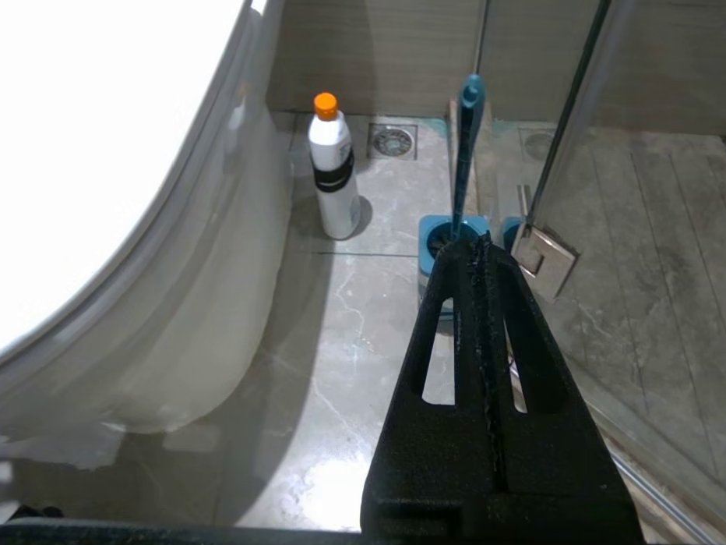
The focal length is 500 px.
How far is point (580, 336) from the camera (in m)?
0.549
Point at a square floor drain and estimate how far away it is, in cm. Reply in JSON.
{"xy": [389, 137], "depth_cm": 93.0}
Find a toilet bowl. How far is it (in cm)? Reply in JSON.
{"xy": [101, 270], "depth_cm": 32.5}
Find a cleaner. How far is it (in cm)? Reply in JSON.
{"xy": [330, 139], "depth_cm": 66.2}
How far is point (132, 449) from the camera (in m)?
0.650
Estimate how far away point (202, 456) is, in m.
0.647
